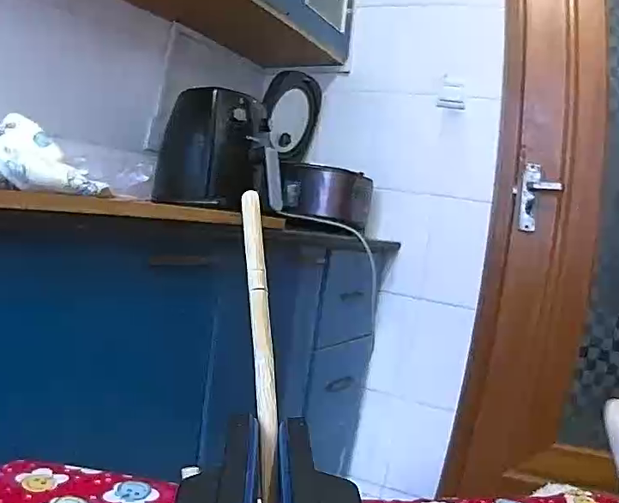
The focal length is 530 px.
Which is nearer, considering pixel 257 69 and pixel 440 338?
pixel 440 338

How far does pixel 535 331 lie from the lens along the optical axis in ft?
4.280

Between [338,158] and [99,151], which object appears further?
[338,158]

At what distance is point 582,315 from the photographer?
1.252 m

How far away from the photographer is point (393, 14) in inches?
60.13

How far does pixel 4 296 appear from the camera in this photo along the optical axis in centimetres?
50.1

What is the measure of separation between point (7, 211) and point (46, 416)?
0.255 m

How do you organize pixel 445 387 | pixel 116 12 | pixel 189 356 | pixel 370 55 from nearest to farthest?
pixel 189 356, pixel 116 12, pixel 445 387, pixel 370 55

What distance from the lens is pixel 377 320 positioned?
1537mm

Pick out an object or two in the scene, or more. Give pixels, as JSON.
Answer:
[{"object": "thin wooden chopstick", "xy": [257, 325]}]

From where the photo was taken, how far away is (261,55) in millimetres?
1557

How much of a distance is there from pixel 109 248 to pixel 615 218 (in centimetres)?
121.2

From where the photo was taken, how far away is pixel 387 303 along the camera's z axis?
152.8 cm

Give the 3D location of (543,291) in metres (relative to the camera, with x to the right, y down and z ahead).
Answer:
(0.617, 0.096, 1.300)

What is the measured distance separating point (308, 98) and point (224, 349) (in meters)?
0.922

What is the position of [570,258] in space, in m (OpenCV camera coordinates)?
(0.685, 0.007, 1.271)

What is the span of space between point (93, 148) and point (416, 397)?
1104mm

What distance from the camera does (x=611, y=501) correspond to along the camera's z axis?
418 mm
